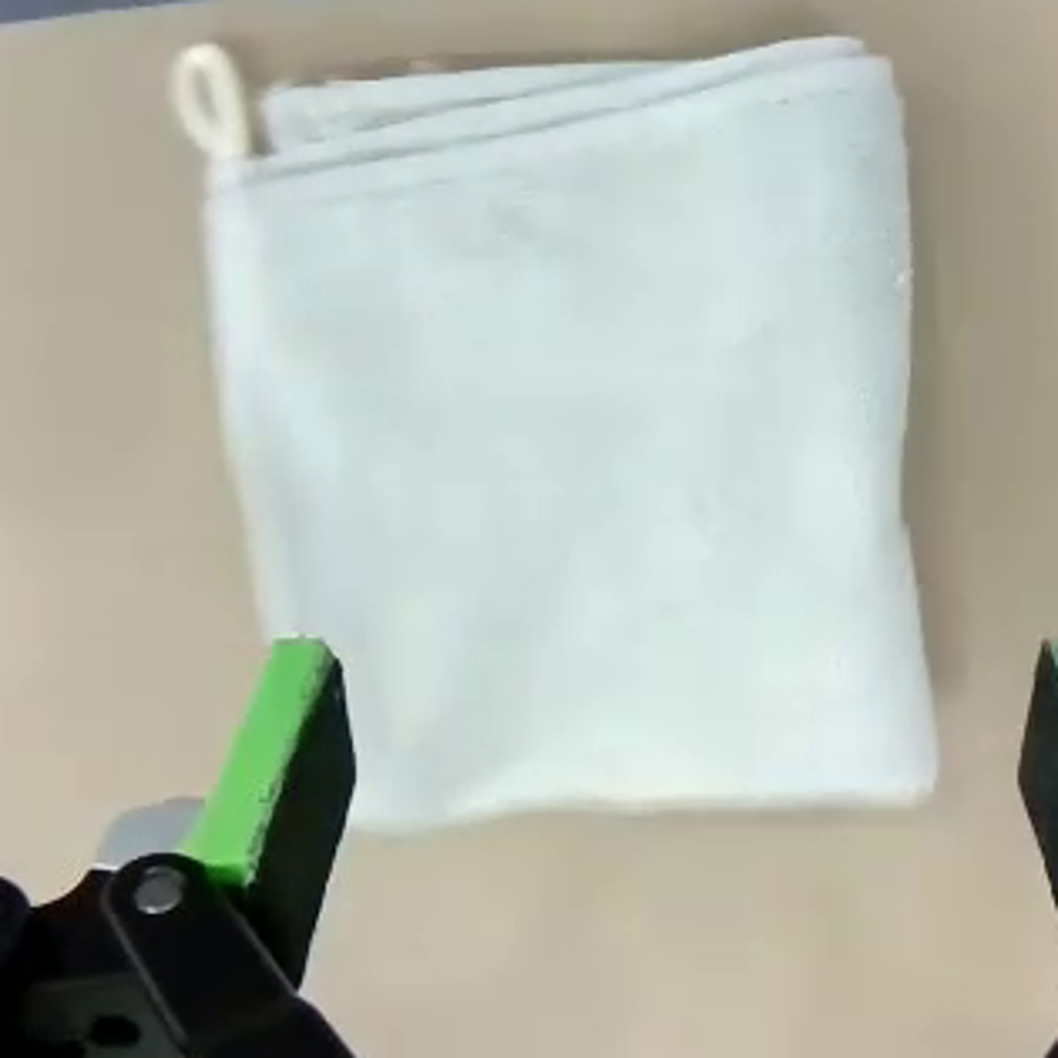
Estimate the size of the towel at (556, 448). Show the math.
True size ≈ 18.4 cm
Edges: (537, 68), (575, 803)
Apparent size = √((575 − 537)² + (803 − 68)²) = 736 px
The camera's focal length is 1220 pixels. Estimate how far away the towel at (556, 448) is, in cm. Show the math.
Depth = focal length × true size ÷ apparent size = 1220 × 18.4 ÷ 736 = 30.5 cm
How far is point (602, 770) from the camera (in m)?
0.290
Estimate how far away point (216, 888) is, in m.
0.096
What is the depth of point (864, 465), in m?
0.268
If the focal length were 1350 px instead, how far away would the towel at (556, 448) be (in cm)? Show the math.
Depth = focal length × true size ÷ apparent size = 1350 × 18.4 ÷ 736 = 33.7 cm
